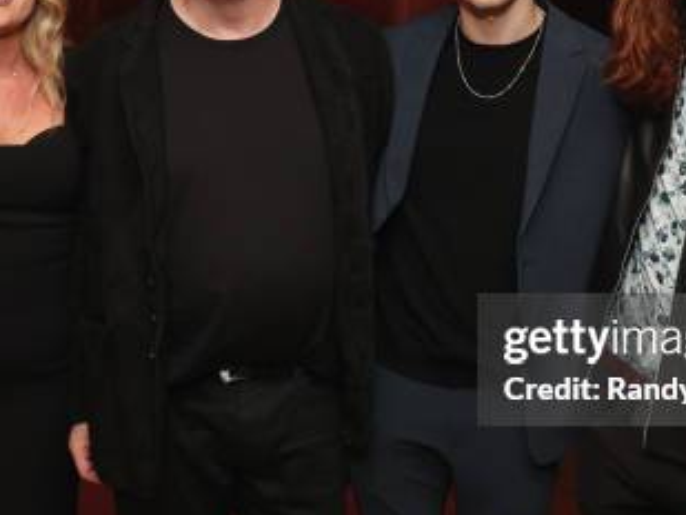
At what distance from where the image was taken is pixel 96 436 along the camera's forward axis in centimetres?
183

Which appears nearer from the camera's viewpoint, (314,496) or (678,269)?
(678,269)

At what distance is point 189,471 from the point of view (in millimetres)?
1863

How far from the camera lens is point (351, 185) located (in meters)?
1.77

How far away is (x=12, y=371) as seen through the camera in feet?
6.11

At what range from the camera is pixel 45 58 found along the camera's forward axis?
6.31ft

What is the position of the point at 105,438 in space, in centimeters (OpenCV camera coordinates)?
(-44, 33, 182)

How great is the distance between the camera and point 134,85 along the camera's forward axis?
173 centimetres

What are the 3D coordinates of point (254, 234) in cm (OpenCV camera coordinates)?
(-16, -4, 173)

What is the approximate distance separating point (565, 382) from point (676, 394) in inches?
10.7

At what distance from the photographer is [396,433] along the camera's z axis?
1.89 meters

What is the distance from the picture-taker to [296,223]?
176 centimetres

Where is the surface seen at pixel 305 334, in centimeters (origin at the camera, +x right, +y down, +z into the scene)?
(-7, 14, 181)

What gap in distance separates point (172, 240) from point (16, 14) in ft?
1.85

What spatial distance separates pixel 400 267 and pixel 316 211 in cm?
21

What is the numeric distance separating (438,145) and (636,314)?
0.47m

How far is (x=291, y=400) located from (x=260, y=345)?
0.14 metres

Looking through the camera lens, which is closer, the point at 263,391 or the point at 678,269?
the point at 678,269

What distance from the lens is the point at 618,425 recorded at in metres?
1.65

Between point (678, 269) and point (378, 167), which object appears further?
point (378, 167)

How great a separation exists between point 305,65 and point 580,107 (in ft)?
1.70
